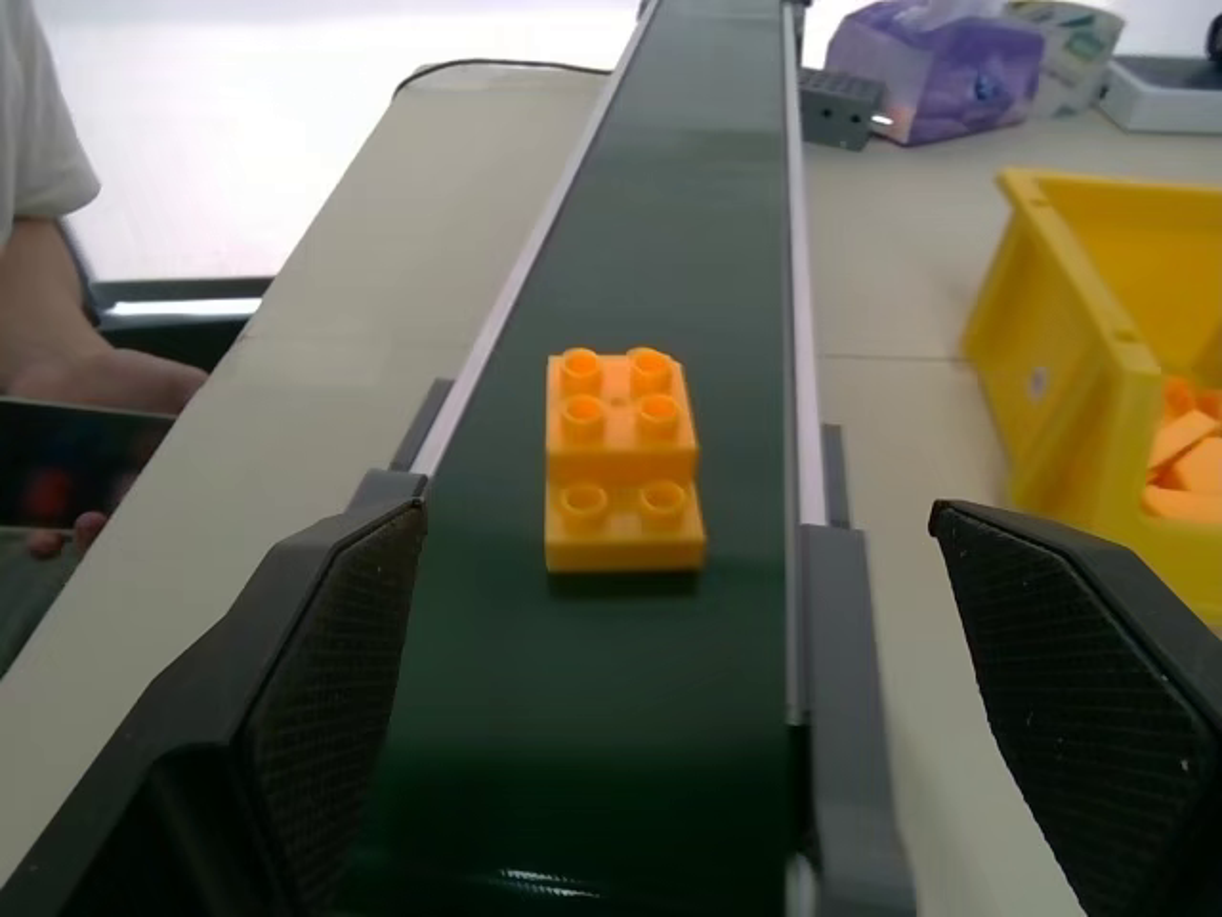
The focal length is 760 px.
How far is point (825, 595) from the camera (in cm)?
14.3
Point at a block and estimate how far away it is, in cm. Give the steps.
Position in the image: (621, 505)
Edges: (547, 460), (697, 460)
Apparent size = 697 − 547 = 150 px
Real size ≈ 3.0 cm
Distance = focal length × real size ÷ apparent size = 760 × 3.0 ÷ 150 = 15.2 cm
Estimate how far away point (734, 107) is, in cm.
34.9
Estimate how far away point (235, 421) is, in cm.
29.0
